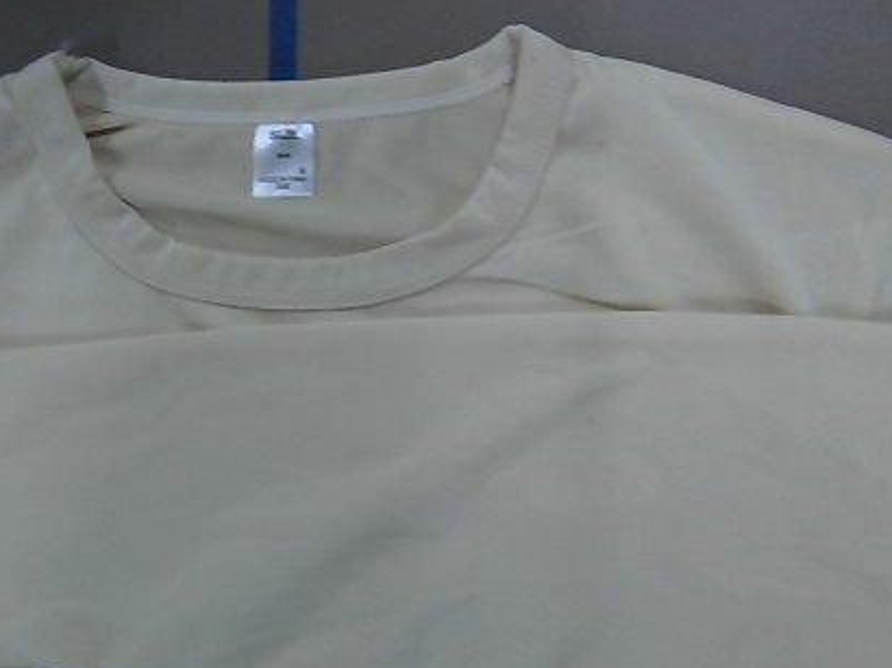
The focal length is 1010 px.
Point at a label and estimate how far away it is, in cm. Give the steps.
Pixel: (283, 149)
Opposite edges: (283, 125), (283, 196)
Size in pixels = 196 - 125 = 71 px
Real size ≈ 2.5 cm
Depth = focal length * real size / size in pixels = 1010 * 2.5 / 71 = 35.6 cm
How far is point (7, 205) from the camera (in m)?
0.355
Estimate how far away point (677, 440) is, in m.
0.313
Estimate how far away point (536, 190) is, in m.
0.335
